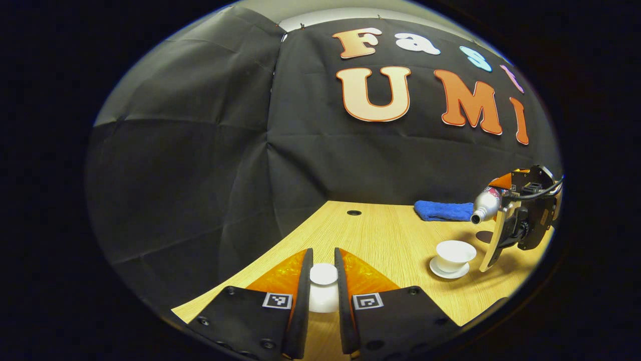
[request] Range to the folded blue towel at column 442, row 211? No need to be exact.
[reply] around 46 cm
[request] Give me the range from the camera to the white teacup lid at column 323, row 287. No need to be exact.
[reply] around 8 cm
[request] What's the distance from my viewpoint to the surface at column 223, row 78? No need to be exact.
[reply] around 34 cm
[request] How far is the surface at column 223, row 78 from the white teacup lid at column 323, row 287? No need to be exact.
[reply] around 62 cm
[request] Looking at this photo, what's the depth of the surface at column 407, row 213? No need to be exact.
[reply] around 54 cm
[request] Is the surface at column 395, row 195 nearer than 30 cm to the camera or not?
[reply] no
